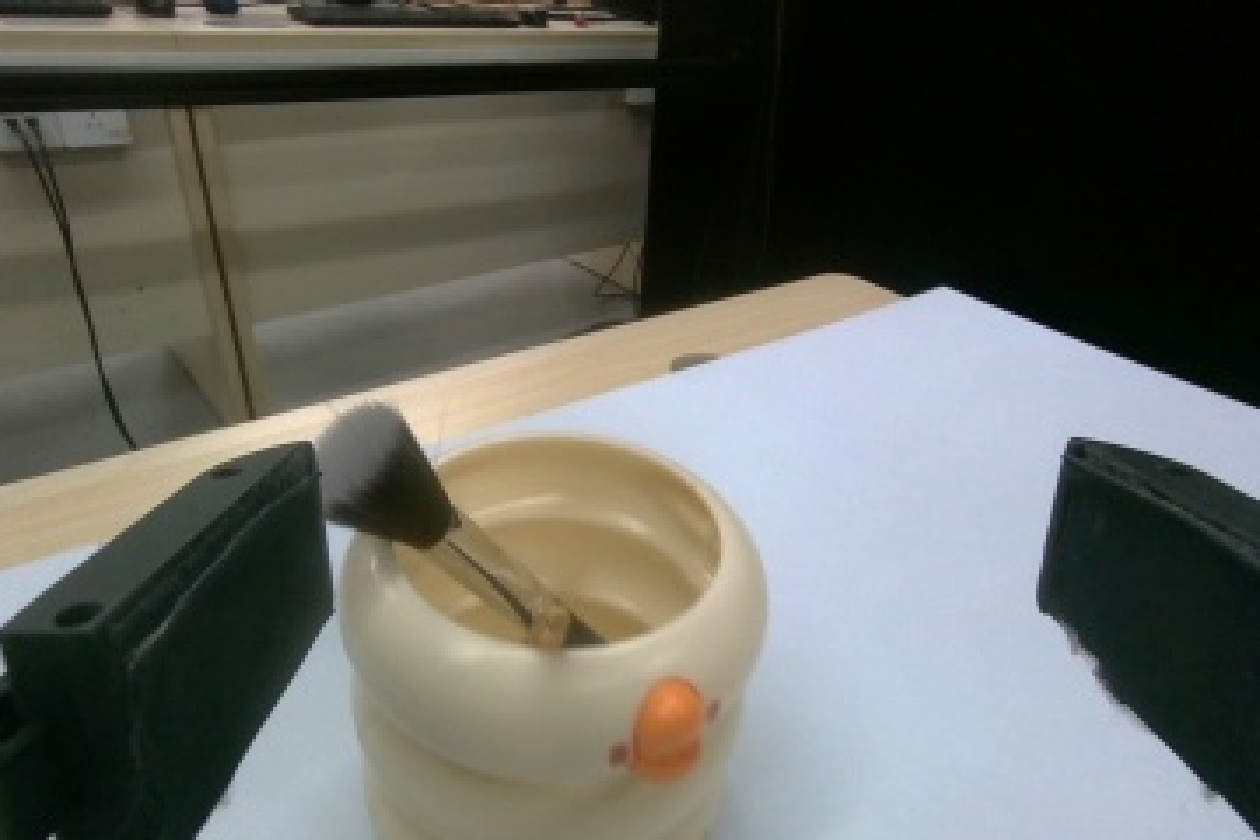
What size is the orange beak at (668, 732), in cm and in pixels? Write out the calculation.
Physical size ≈ 2.0 cm
Endpoints: (654, 779), (684, 682)
Size in pixels = sqrt((684 - 654)^2 + (779 - 682)^2) = 102 px
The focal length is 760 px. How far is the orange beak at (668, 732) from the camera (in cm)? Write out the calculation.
Distance from the camera = focal length * physical size / size in pixels = 760 * 2.0 / 102 = 14.9 cm
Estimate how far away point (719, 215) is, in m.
1.45
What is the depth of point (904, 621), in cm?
30.1
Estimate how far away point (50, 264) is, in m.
1.12
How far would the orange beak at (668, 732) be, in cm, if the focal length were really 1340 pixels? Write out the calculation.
Distance from the camera = focal length * physical size / size in pixels = 1340 * 2.0 / 102 = 26.3 cm
